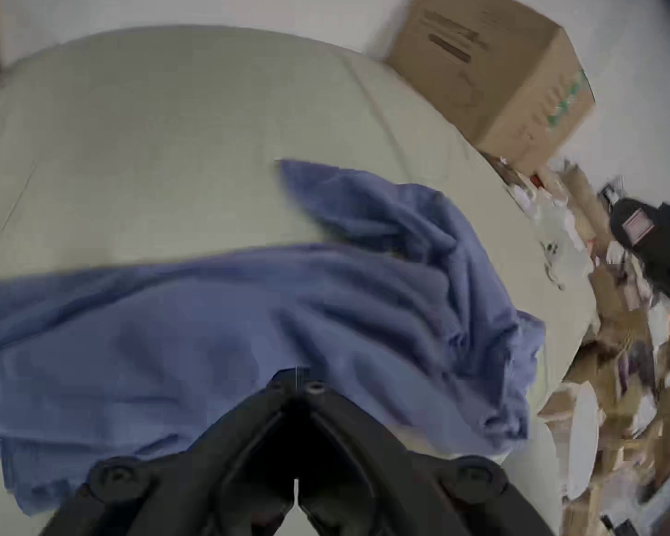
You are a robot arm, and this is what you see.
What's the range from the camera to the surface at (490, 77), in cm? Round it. 55 cm
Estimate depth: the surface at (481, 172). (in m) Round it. 0.54 m
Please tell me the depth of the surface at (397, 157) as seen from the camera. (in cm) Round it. 38 cm
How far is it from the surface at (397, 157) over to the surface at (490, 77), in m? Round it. 0.56 m
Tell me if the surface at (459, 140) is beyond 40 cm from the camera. yes
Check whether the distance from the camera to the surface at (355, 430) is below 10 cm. yes
